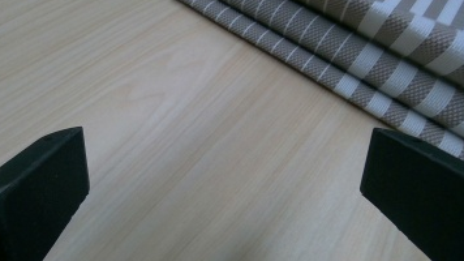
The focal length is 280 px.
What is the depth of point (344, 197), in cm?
15.7
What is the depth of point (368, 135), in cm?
18.2
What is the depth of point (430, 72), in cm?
17.1
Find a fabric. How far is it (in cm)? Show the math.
Location: (366, 98)
Edges: (319, 83), (330, 64)
Span in the image = √((330 − 319)² + (83 − 64)²) = 22 px
True span ≈ 1.6 cm
Depth = focal length × true span / span in the image = 280 × 1.6 / 22 = 20.4 cm
